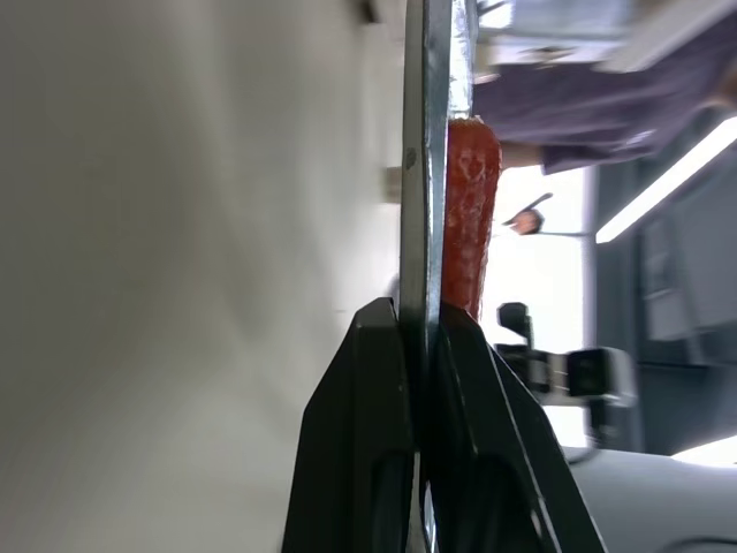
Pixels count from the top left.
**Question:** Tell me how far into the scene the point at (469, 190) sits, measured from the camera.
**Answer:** about 9.2 centimeters

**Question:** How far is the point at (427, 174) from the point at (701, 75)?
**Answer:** about 110.6 centimeters

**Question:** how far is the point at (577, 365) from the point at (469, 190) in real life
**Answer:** about 32.0 centimeters

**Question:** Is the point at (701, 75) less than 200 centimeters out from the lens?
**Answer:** yes

